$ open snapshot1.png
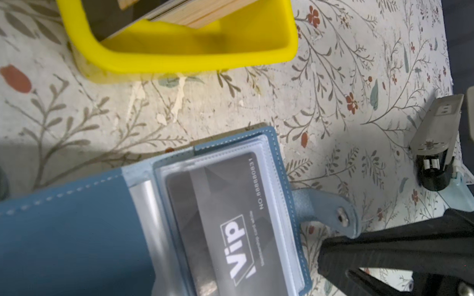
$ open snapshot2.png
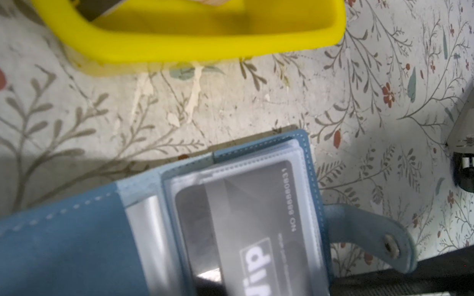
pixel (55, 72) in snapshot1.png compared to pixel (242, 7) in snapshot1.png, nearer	pixel (55, 72) in snapshot1.png
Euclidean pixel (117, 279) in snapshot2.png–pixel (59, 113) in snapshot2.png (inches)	2
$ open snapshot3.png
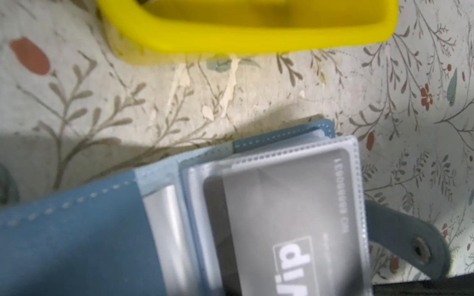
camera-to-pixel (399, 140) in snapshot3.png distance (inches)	7
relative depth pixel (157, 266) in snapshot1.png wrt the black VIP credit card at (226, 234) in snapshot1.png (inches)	-1
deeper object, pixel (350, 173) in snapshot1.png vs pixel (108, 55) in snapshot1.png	pixel (350, 173) in snapshot1.png
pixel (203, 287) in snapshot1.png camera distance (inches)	4
